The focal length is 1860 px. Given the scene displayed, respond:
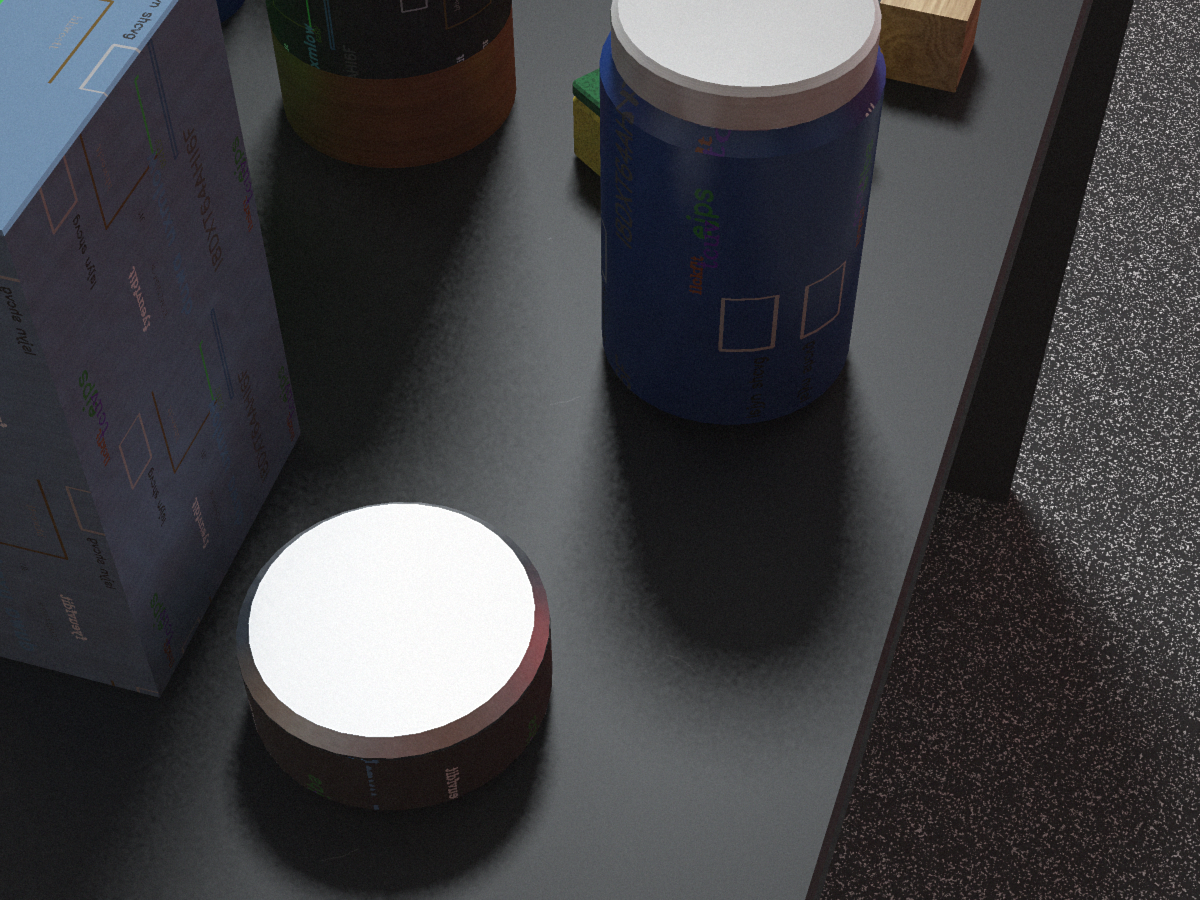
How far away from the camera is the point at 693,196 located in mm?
515

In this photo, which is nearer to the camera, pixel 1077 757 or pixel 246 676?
pixel 246 676

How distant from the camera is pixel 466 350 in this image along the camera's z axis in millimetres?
614

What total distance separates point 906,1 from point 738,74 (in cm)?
21.5

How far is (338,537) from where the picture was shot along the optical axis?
1.701 ft

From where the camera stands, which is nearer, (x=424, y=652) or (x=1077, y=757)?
(x=424, y=652)

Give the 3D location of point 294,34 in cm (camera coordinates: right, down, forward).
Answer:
(-10.6, -14.4, 64.4)

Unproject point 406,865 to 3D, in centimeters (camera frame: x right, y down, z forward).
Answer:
(-5.1, 11.0, 49.1)

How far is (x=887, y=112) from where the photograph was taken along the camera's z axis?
693 mm

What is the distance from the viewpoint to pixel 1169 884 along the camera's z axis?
1.402 metres

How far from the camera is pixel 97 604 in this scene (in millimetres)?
496

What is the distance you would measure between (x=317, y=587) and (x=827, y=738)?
147 millimetres

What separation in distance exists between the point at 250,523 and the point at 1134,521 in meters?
1.213

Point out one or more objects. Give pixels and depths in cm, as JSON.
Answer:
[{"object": "can", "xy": [396, 655], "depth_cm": 49.2}, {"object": "block", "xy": [928, 40], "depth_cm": 68.7}]

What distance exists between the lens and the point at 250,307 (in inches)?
20.79

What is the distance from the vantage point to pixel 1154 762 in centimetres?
147.1

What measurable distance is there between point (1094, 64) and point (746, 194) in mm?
855

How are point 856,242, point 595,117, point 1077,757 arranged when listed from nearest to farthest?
1. point 856,242
2. point 595,117
3. point 1077,757
